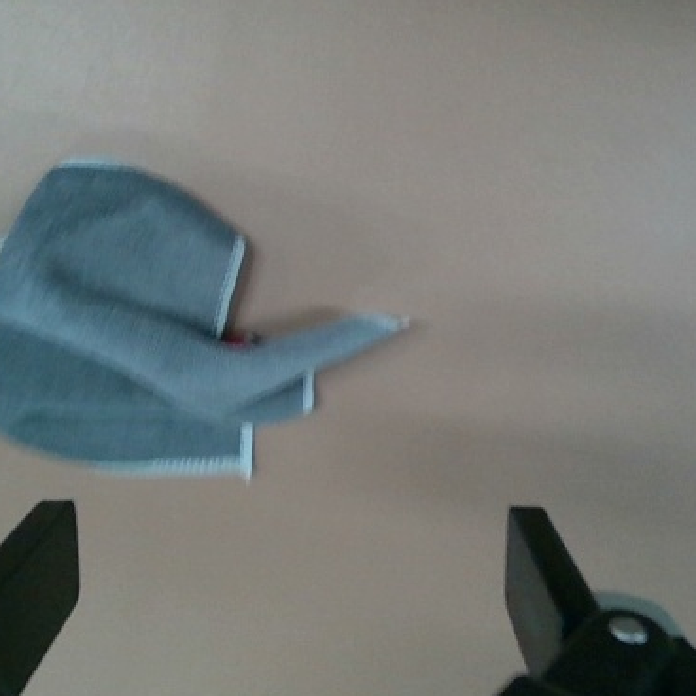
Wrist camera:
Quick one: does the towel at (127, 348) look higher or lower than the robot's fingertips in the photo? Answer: higher
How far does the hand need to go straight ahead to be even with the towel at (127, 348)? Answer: ~19.2 centimeters
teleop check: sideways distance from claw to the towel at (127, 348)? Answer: left: 9.4 centimeters
